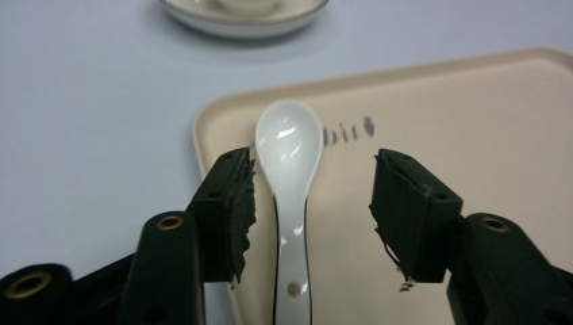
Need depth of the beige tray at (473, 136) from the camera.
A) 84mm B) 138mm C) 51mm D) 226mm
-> D) 226mm
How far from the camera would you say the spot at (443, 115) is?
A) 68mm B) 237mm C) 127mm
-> B) 237mm
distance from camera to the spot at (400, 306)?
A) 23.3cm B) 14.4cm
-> B) 14.4cm
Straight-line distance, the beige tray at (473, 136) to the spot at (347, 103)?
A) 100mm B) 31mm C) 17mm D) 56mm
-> A) 100mm
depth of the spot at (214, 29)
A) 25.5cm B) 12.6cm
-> A) 25.5cm
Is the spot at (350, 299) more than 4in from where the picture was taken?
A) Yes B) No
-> A) Yes
